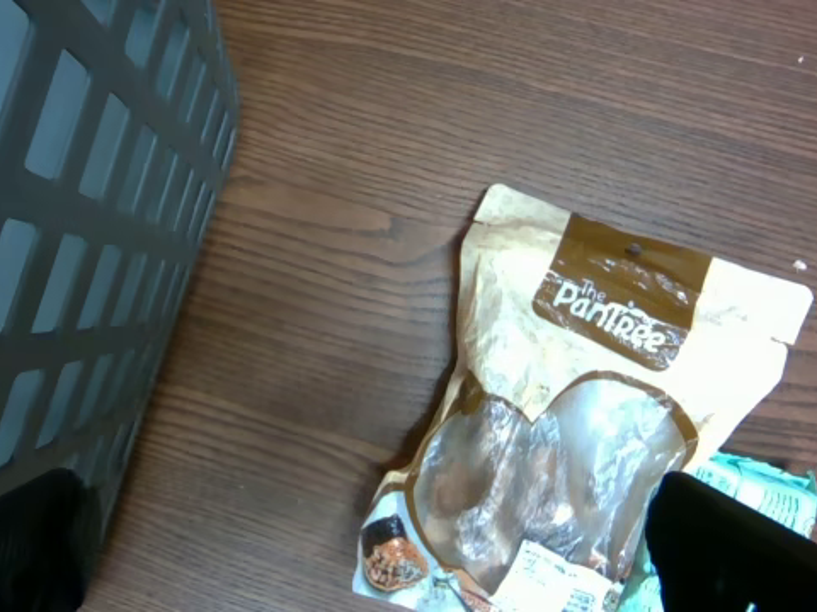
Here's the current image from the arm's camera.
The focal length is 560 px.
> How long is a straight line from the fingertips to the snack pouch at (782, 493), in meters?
0.271 m
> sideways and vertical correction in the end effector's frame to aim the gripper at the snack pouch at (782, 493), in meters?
right 0.206 m and down 0.124 m
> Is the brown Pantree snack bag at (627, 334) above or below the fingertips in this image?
above
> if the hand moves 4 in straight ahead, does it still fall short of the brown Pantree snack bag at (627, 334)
yes
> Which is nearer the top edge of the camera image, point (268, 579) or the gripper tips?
the gripper tips
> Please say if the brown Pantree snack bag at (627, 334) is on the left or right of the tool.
right
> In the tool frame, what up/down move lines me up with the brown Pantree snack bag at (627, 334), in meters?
down 0.054 m
